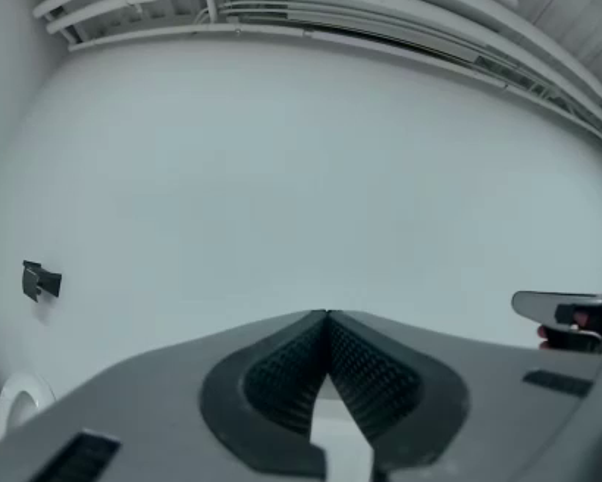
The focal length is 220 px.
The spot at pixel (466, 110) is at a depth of 85.2cm.
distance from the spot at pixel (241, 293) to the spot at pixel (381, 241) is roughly 48.1cm
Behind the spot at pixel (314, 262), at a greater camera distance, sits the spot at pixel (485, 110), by 15.2cm.
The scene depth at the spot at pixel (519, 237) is 74.2cm.
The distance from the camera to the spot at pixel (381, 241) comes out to 72.7cm.
